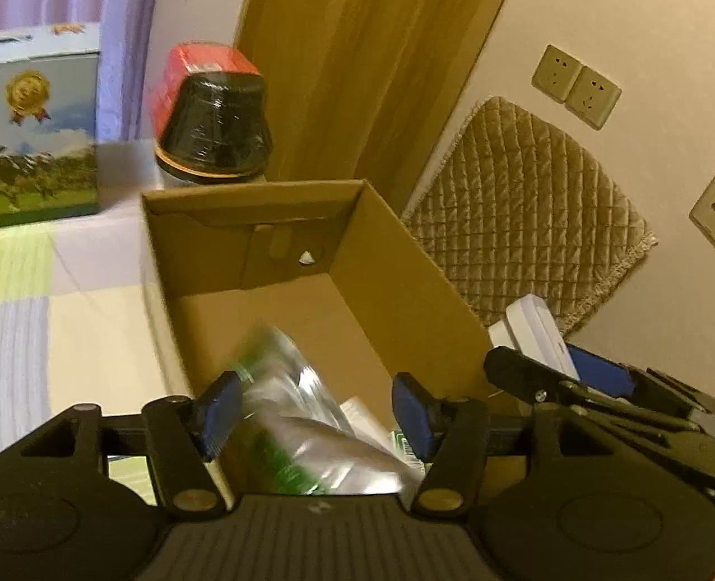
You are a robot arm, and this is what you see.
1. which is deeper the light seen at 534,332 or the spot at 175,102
spot at 175,102
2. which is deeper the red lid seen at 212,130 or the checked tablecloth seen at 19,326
red lid
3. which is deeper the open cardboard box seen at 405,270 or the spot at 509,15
spot at 509,15
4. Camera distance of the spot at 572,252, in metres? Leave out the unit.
0.618
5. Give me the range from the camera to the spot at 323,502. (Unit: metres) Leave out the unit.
0.061
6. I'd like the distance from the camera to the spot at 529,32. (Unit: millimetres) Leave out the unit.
639
